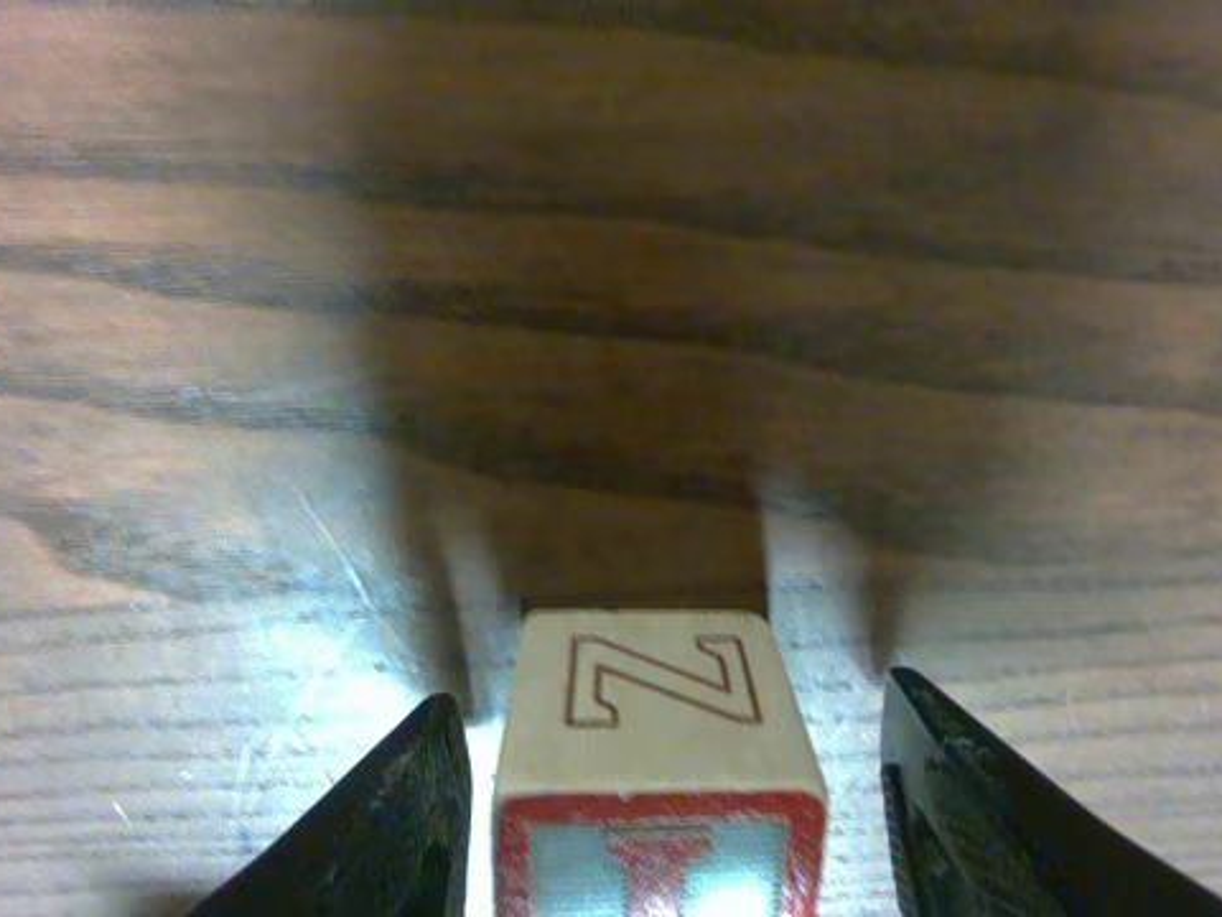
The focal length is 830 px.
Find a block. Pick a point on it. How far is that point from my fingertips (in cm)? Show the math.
Where the fingertips would meet: at (649, 758), depth: about 9.5 cm
Block: at (663, 801), depth: about 7.2 cm
Forward = object depth - fingertip depth = 7.2 - 9.5 = -2.3 cm
Right of the fingertips: about 0.1 cm
Down from the fingertips: about -0.4 cm
Total distance = sqrt(forward^2 + right^2 + down^2) = sqrt((-2.3)^2 + 0.1^2 + (-0.4)^2) = 2.3 cm
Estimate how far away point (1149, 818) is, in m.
0.11
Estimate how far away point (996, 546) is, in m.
0.10
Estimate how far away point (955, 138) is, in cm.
8.3
